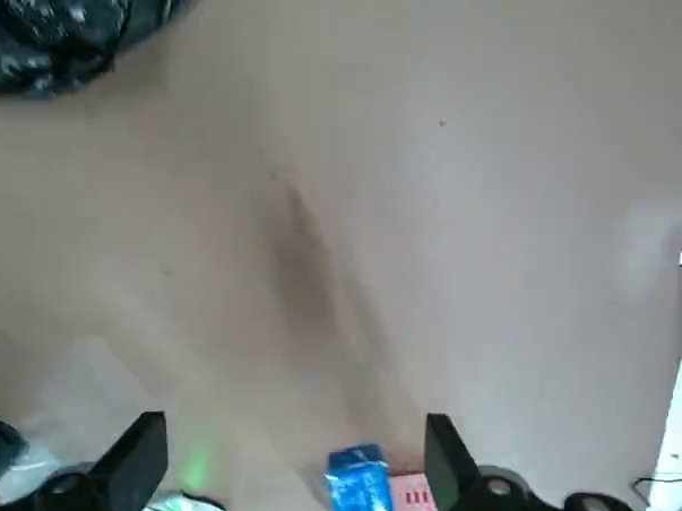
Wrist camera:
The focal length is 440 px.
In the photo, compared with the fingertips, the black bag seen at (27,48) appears higher.
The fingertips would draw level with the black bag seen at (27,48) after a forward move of 27.2 cm.
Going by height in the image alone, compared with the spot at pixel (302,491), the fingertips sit higher.
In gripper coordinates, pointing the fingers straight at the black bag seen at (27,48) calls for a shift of 26.8 cm left and 22.9 cm up.
